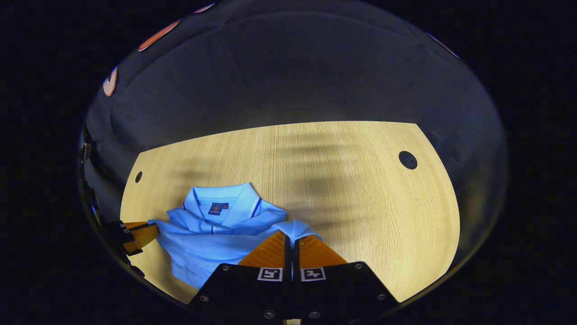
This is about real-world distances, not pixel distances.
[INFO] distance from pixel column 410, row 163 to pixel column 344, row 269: 12.7 in
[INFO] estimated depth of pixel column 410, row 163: 9.8 in
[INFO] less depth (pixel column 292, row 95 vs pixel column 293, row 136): Pixel column 292, row 95
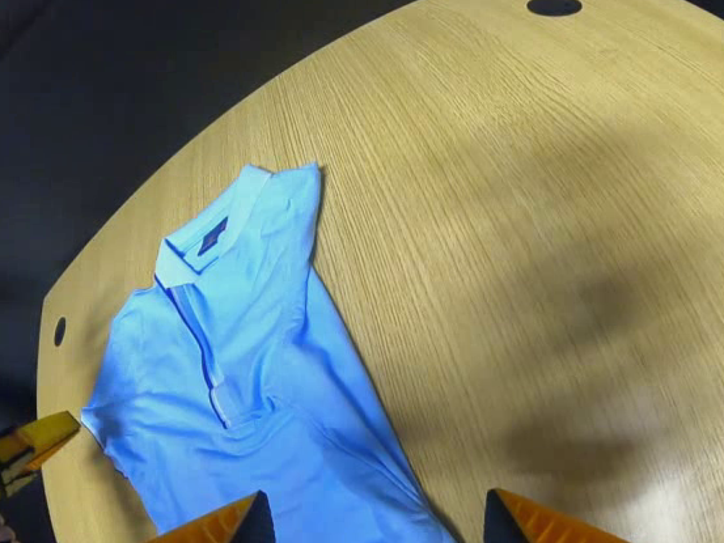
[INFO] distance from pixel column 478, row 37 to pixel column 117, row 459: 23.1 in
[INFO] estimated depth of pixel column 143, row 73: 14.9 in
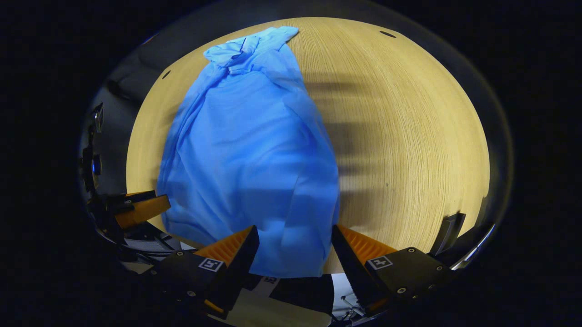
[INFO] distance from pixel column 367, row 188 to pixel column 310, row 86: 5.9 in
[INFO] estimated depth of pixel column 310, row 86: 6.2 in
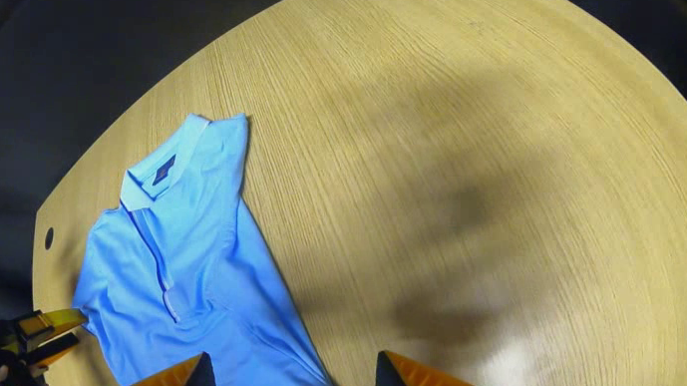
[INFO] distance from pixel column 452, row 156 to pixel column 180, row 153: 10.6 in
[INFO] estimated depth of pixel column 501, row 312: 6.7 in
